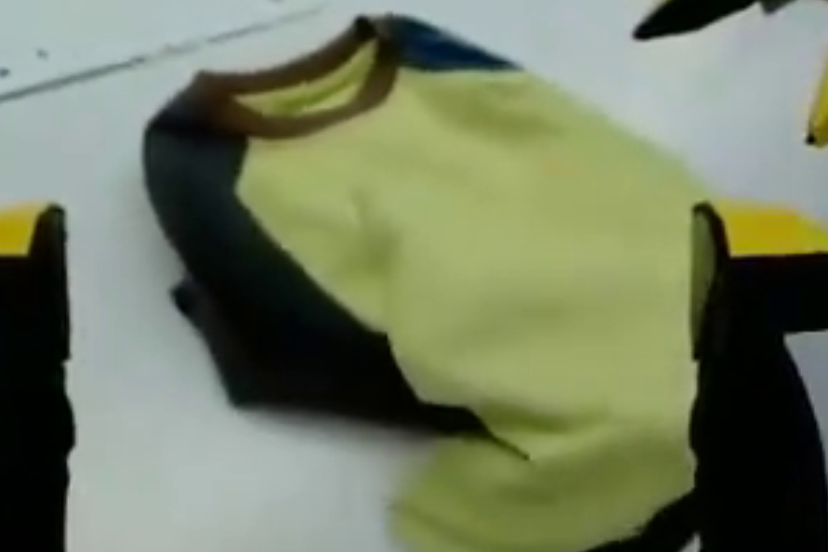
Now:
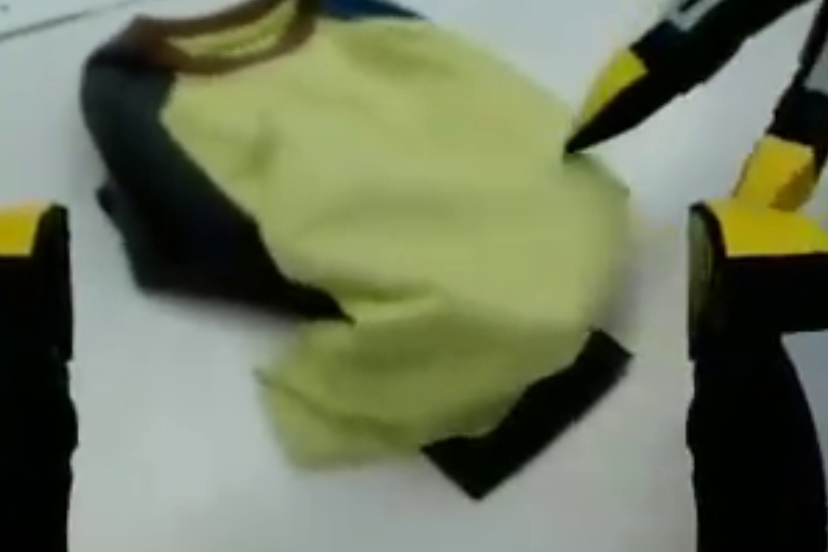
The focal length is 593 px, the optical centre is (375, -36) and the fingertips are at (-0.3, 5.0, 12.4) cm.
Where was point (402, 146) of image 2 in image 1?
[510, 221]
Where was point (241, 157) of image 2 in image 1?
[330, 237]
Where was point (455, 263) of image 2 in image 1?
[586, 356]
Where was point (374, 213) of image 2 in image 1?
[489, 301]
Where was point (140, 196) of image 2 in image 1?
[221, 290]
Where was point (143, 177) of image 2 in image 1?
[222, 265]
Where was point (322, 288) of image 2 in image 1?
[441, 391]
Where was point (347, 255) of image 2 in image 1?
[463, 351]
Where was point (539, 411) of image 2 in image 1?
[683, 511]
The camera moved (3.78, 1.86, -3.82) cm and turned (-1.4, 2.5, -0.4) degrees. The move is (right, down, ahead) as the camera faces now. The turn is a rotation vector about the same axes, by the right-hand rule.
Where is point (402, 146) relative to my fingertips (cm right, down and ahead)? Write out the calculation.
In image 1: (510, 221)
Lens distortion: too large to triangulate
Depth by eye ≈ 25.0 cm
Right of the camera ≈ 1.2 cm
Down from the camera ≈ 7.9 cm
From the fingertips = (right, down, depth) − fingertips = (1.2, 7.9, 25.0) − (-0.3, 5.0, 12.4) = (1.5, 2.9, 12.6) cm
Between the fingers? no
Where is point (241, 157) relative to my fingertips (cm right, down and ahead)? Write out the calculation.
In image 1: (330, 237)
Lens distortion: too large to triangulate
Depth by eye ≈ 27.2 cm
Right of the camera ≈ -6.5 cm
Down from the camera ≈ 9.4 cm
From the fingertips = (right, down, depth) − fingertips = (-6.5, 9.4, 27.2) − (-0.3, 5.0, 12.4) = (-6.2, 4.4, 14.8) cm
Between the fingers? no
